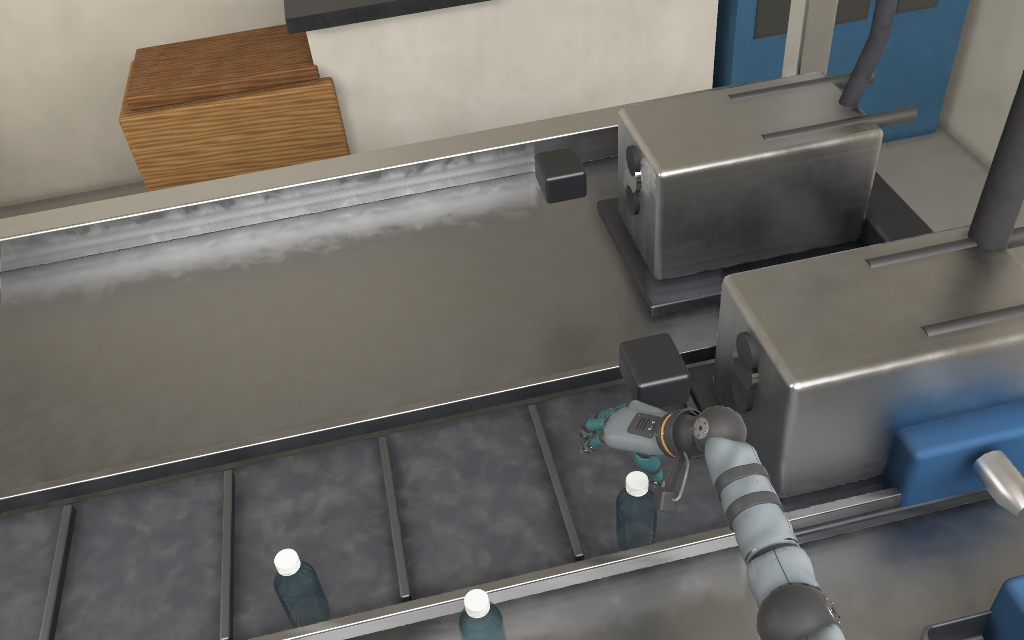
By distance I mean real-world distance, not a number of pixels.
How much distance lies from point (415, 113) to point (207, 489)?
6.415 feet

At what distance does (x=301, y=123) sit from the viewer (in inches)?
121.90

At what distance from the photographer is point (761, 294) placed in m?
1.381

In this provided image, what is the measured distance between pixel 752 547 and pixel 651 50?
101.39 inches

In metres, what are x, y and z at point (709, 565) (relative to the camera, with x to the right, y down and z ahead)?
(0.296, 0.368, 1.376)

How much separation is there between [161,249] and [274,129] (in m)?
1.107

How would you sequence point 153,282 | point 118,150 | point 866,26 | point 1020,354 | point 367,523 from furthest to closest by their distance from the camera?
point 118,150
point 866,26
point 153,282
point 367,523
point 1020,354

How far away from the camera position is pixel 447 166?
7.014ft

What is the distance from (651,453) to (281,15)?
117.06 inches

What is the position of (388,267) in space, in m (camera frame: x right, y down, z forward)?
(-0.266, -0.113, 1.975)

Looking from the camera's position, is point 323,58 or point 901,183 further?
point 901,183

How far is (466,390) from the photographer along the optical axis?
1.685m

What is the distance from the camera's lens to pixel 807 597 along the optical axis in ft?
2.952

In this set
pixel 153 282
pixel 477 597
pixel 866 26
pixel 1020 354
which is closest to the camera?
pixel 477 597

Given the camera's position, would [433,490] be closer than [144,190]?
Yes

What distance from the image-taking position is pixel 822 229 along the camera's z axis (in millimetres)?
1813

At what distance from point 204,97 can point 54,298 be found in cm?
122.0

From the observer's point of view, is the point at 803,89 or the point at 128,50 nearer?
the point at 803,89

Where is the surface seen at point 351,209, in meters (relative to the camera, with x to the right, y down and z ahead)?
(-0.376, -0.259, 2.150)

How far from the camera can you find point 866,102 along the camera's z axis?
3.532 meters

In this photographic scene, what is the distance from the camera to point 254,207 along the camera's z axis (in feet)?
6.889

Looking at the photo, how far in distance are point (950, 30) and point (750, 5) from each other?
83.8 centimetres

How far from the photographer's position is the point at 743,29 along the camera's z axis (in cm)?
321.6
